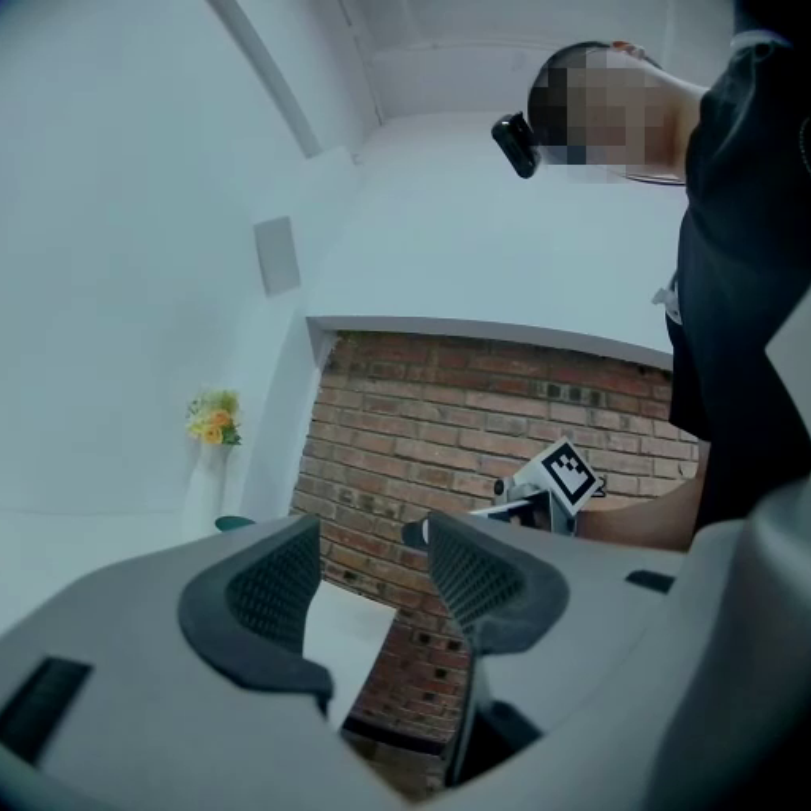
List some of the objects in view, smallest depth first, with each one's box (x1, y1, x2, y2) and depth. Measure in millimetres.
1. yellow flower bouquet: [187, 390, 241, 445], 413 mm
2. white vase: [181, 444, 233, 542], 444 mm

